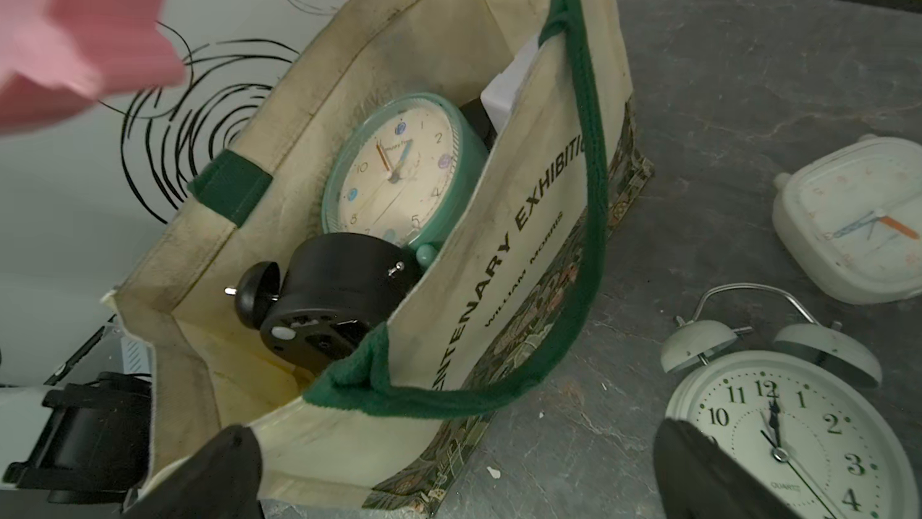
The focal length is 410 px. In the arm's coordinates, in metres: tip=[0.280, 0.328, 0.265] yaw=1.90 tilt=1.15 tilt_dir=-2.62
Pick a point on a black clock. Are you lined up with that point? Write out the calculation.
Black clock: pixel (338, 299)
Spot straight below the gripper: (606, 510)
Error right in the image ~ -0.089 m
Error up in the image ~ 0.074 m
Image right, in the arm's axes = (cos(yaw), sin(yaw)) = (cos(1.90), sin(1.90)) = (-0.323, 0.946)
Image up, in the arm's axes = (-sin(yaw), cos(yaw)) = (-0.946, -0.323)
Move = error right * image right + error up * image up = -0.089 * (-0.323, 0.946) + 0.074 * (-0.946, -0.323) = (-0.041, -0.108) m
Goal = tip + move = (0.280, 0.328) + (-0.041, -0.108) = (0.239, 0.220) m
Distance to move = sqrt((-0.041)**2 + (-0.108)**2) = 0.116 m
Lined up (within 0.02 m)? 0.116 >= 0.02, so no
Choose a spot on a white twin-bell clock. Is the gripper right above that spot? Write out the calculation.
White twin-bell clock: pixel (793, 440)
Spot straight below the gripper: (606, 510)
Error right in the image ~ 0.112 m
Error up in the image ~ 0.026 m
Image right, in the arm's axes = (cos(yaw), sin(yaw)) = (cos(1.90), sin(1.90)) = (-0.323, 0.946)
Image up, in the arm's axes = (-sin(yaw), cos(yaw)) = (-0.946, -0.323)
Move = error right * image right + error up * image up = 0.112 * (-0.323, 0.946) + 0.026 * (-0.946, -0.323) = (-0.061, 0.098) m
Goal = tip + move = (0.280, 0.328) + (-0.061, 0.098) = (0.219, 0.426) m
Distance to move = sqrt((-0.061)**2 + 0.098**2) = 0.115 m
Lined up (within 0.02 m)? 0.115 >= 0.02, so no
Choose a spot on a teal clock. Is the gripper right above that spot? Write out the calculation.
Teal clock: pixel (402, 164)
Spot straight below the gripper: (606, 510)
Error right in the image ~ -0.079 m
Error up in the image ~ 0.178 m
Image right, in the arm's axes = (cos(yaw), sin(yaw)) = (cos(1.90), sin(1.90)) = (-0.323, 0.946)
Image up, in the arm's axes = (-sin(yaw), cos(yaw)) = (-0.946, -0.323)
Move = error right * image right + error up * image up = -0.079 * (-0.323, 0.946) + 0.178 * (-0.946, -0.323) = (-0.143, -0.132) m
Goal = tip + move = (0.280, 0.328) + (-0.143, -0.132) = (0.137, 0.196) m
Distance to move = sqrt((-0.143)**2 + (-0.132)**2) = 0.195 m
Lined up (within 0.02 m)? 0.195 >= 0.02, so no
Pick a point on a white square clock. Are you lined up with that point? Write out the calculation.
White square clock: pixel (883, 223)
Spot straight below the gripper: (606, 510)
Error right in the image ~ 0.206 m
Error up in the image ~ 0.137 m
Image right, in the arm's axes = (cos(yaw), sin(yaw)) = (cos(1.90), sin(1.90)) = (-0.323, 0.946)
Image up, in the arm's axes = (-sin(yaw), cos(yaw)) = (-0.946, -0.323)
Move = error right * image right + error up * image up = 0.206 * (-0.323, 0.946) + 0.137 * (-0.946, -0.323) = (-0.196, 0.151) m
Goal = tip + move = (0.280, 0.328) + (-0.196, 0.151) = (0.084, 0.479) m
Distance to move = sqrt((-0.196)**2 + 0.151**2) = 0.247 m
Lined up (within 0.02 m)? 0.247 >= 0.02, so no
